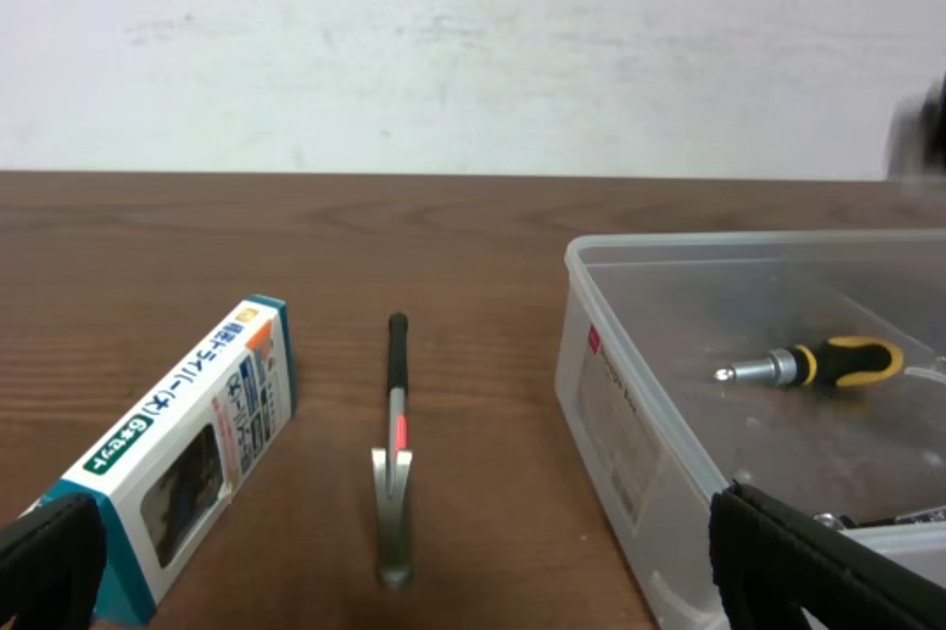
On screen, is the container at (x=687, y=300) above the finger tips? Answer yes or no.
Yes
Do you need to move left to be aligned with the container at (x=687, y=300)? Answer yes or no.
No
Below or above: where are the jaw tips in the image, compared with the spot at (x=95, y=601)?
Above
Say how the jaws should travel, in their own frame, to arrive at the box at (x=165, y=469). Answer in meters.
Left: 0.100 m, down: 0.076 m, forward: 0.097 m
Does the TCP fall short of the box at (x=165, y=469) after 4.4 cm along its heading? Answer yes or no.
Yes
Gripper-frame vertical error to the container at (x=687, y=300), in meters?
Down: 0.065 m
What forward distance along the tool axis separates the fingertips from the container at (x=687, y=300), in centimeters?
About 23.1 cm
